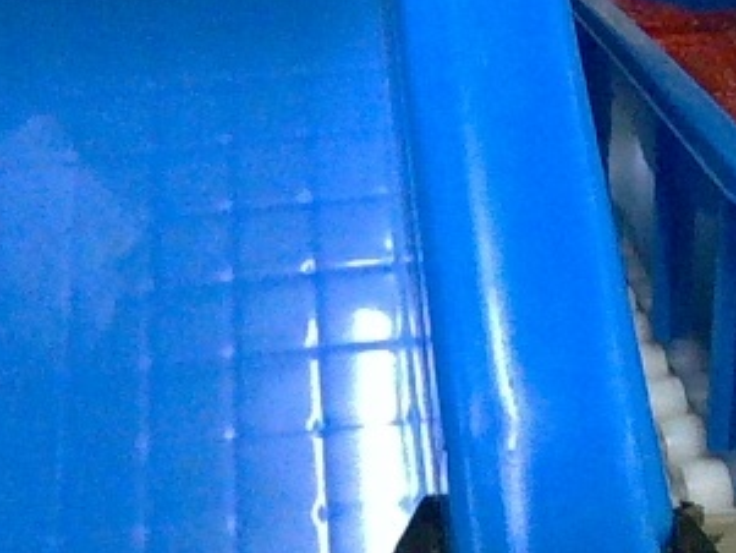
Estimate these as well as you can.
Input: Estimate how far pixel <240, 211> lies from pixel <62, 488> in the physical scene.
Output: Looks like 8.4 centimetres.
Input: Judging from the image, how far is pixel <526, 177> from pixel <421, 488>?
Output: ~16.0 centimetres
Input: Straight-line distance, pixel <536, 549> to pixel <700, 449>?
Output: Around 41.7 centimetres.
Input: Under 3 centimetres from the camera, pixel <536, 549>? Return a boolean.
Output: False
